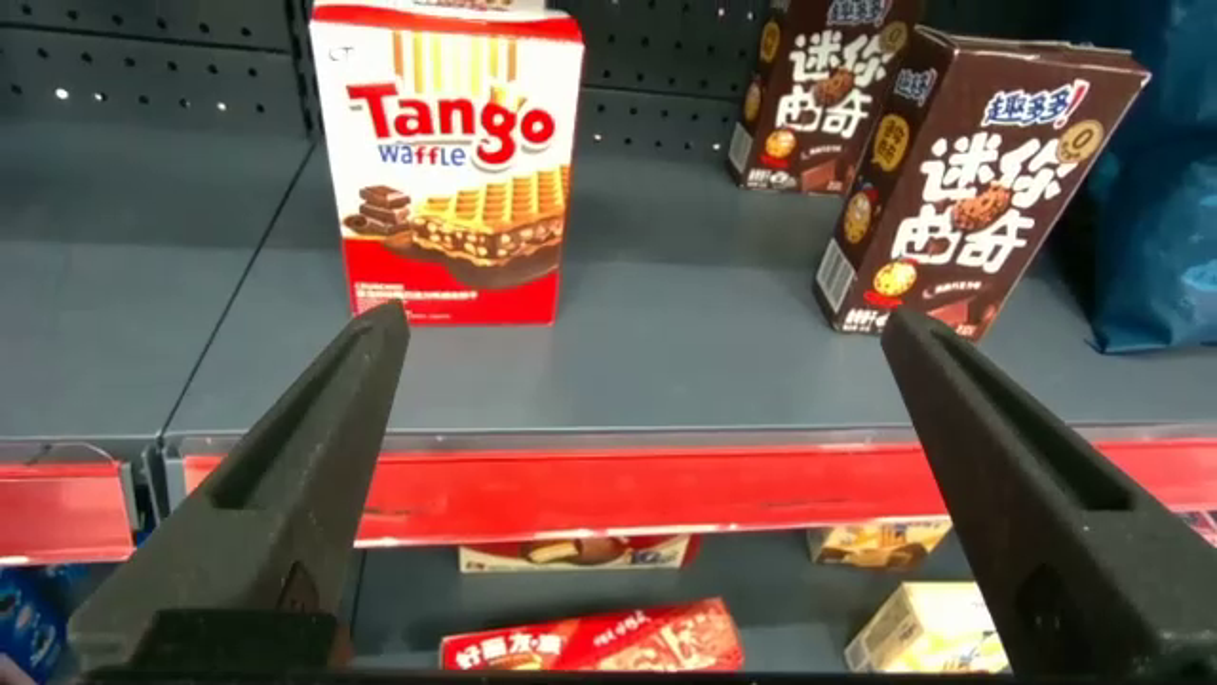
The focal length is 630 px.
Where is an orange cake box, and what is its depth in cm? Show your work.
Position in the image: (445, 75)
Edge pixels: (329, 162), (569, 162)
Size in pixels = 569 − 329 = 240 px
Actual size ≈ 9.6 cm
Distance from the camera = focal length × actual size / size in pixels = 630 × 9.6 / 240 = 25.2 cm
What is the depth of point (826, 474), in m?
0.283
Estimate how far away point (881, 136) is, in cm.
30.7
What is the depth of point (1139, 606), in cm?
6.5
